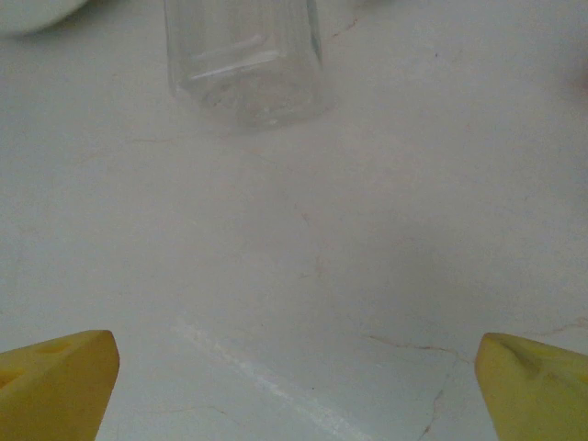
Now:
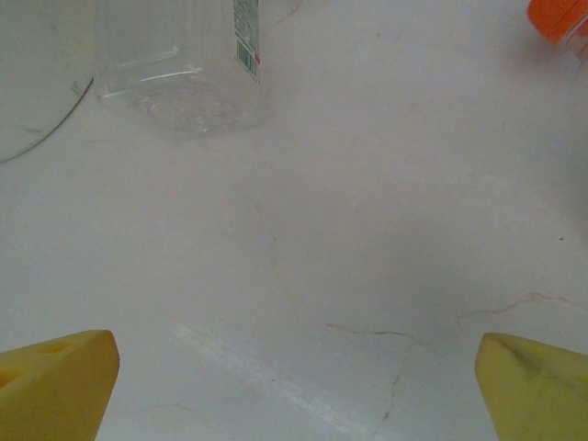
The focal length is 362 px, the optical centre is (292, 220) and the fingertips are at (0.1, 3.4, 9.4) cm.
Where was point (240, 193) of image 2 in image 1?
[287, 199]
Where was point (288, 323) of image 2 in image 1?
[331, 334]
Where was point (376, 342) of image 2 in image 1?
[420, 356]
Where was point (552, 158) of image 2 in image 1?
out of view
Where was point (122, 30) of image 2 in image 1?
[203, 22]
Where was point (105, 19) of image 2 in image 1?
[185, 11]
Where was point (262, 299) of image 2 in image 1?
[304, 308]
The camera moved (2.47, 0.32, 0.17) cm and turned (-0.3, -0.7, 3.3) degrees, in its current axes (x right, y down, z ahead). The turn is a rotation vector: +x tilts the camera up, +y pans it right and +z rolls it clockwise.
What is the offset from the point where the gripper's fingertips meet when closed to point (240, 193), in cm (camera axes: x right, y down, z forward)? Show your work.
In image 1: (287, 199)
Lens distortion: small
Without the rotation = (287, 199) rotated by (0.3, 0.7, -3.3) degrees = (290, 197)
Disparity in x = 290 − 240 = 50 px
Pixels from centre = 290 − 292 = -2 px
Depth = (focal length × move right − pixels from centre × move ahead) / disparity = (362 × 2.47 − (-2) × 0.17) / 50 = (894.14 − (-0.34)) / 50 = 894.48 / 50 = 17.9 cm
Right of the camera = (x − centre x) × depth / focal length = (240 − 292) × 17.9 / 362 = -2.6 cm
Down from the camera = (y − centre y) × depth / focal length = (193 − 220) × 17.9 / 362 = -1.3 cm
Offset = (right, down, depth) − fingertips = (-2.6, -1.3, 17.9) − (0.1, 3.4, 9.4) = (-2.7, -4.7, 8.5) cm
Between the fingers? no
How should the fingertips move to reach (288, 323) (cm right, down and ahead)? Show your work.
In image 1: (331, 334)
Lens distortion: small
Without the rotation = (331, 334) rotated by (0.3, 0.7, -3.3) degrees = (342, 330)
Disparity in x = 342 − 288 = 54 px
Pixels from centre = 342 − 292 = 50 px
Depth = (focal length × move right − pixels from centre × move ahead) / disparity = (362 × 2.47 − 50 × 0.17) / 54 = (894.14 − 8.5) / 54 = 885.64 / 54 = 16.4 cm
Right of the camera = (x − centre x) × depth / focal length = (288 − 292) × 16.4 / 362 = -0.2 cm
Down from the camera = (y − centre y) × depth / focal length = (323 − 220) × 16.4 / 362 = 4.7 cm
Offset = (right, down, depth) − fingertips = (-0.2, 4.7, 16.4) − (0.1, 3.4, 9.4) = (-0.3, 1.3, 7.0) cm
Between the fingers? no
